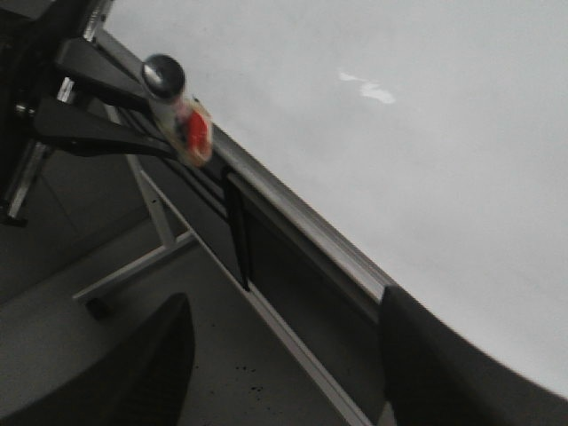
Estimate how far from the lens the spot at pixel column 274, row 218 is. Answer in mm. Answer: 359 mm
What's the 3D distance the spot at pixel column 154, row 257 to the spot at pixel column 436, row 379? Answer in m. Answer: 1.288 m
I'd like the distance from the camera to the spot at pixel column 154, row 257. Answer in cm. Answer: 129.0 cm
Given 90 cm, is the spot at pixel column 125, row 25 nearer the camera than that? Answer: yes
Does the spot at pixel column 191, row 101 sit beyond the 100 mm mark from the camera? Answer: yes
